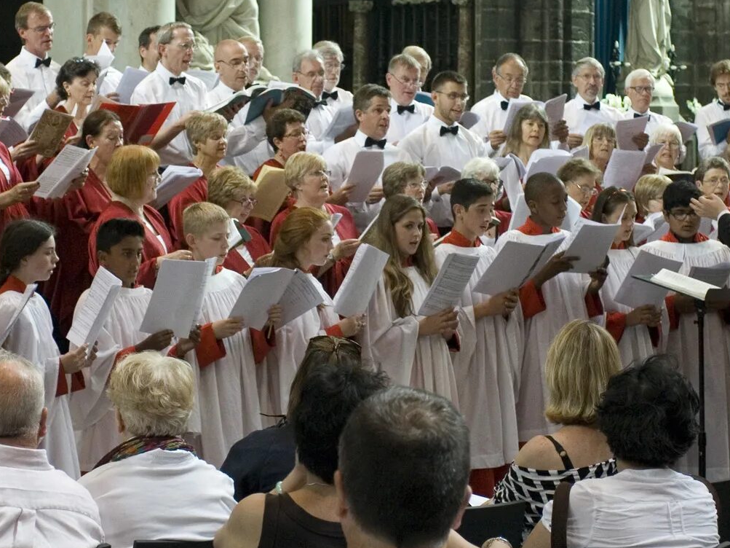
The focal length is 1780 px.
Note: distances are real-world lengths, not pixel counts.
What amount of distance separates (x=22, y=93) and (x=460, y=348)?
8.40 feet

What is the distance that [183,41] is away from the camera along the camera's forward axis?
10.6m

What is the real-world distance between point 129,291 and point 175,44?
3.60 m

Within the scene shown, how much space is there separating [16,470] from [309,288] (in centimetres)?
321

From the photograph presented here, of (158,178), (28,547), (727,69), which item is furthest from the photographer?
(727,69)

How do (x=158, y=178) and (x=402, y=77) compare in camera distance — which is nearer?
(x=158, y=178)

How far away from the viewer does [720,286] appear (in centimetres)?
900

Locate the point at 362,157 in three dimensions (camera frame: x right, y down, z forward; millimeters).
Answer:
(-11, -590, 9052)

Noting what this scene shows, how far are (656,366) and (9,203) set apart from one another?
4175 millimetres

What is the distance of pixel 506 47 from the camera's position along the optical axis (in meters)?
19.0

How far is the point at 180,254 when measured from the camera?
725 cm

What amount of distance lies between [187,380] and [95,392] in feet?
8.65

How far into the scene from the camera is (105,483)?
15.3 feet

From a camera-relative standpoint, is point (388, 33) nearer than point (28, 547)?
No

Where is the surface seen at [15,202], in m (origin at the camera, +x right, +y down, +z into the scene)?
(-1.59, -0.32, 8.07)

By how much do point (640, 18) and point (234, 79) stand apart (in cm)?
943

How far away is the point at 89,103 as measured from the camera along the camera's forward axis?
9.27 meters

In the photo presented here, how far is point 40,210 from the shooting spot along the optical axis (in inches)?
337

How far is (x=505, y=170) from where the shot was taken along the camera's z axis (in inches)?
406

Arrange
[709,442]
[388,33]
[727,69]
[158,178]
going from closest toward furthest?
[158,178] < [709,442] < [727,69] < [388,33]

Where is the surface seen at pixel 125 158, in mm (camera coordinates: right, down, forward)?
(-1028, -495, 7617)

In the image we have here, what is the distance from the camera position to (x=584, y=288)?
30.2 ft

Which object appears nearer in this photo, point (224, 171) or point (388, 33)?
point (224, 171)
